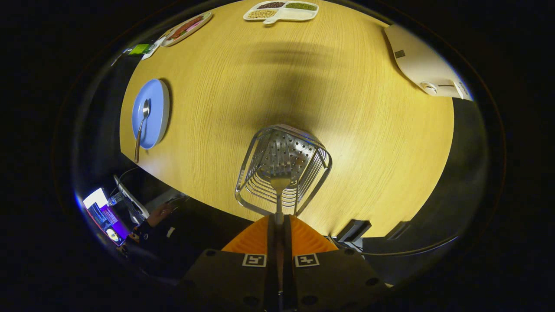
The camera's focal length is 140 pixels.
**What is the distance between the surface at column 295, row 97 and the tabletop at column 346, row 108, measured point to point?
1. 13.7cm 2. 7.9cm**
2

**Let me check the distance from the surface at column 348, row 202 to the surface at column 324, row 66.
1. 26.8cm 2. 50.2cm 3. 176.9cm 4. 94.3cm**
1

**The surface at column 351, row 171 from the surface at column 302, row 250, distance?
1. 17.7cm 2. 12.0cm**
1

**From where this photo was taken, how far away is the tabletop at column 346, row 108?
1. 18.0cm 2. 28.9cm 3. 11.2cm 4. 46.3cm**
1

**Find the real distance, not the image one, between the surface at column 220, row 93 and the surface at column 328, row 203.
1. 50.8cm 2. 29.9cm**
2

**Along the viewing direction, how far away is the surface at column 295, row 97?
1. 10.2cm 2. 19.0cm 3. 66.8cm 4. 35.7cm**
2

